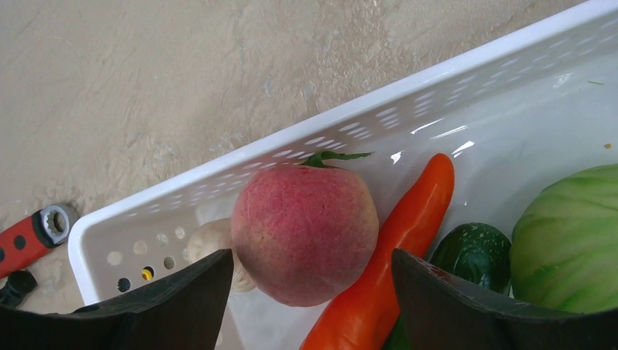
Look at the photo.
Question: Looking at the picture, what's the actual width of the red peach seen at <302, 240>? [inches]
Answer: around 2.6 inches

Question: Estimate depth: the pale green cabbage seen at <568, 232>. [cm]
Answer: around 11.0 centimeters

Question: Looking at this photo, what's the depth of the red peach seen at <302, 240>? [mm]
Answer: around 130 millimeters

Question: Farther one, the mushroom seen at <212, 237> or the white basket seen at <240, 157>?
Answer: the mushroom

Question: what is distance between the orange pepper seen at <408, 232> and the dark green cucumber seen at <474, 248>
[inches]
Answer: around 1.2 inches

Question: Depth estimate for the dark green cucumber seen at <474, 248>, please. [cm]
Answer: around 14.4 centimeters

